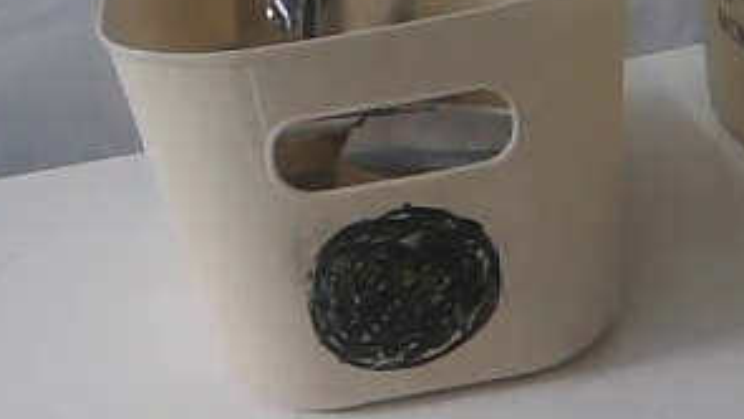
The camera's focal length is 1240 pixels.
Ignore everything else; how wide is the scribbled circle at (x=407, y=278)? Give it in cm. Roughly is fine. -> 7 centimetres
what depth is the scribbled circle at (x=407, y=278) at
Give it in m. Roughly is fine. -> 0.45 metres
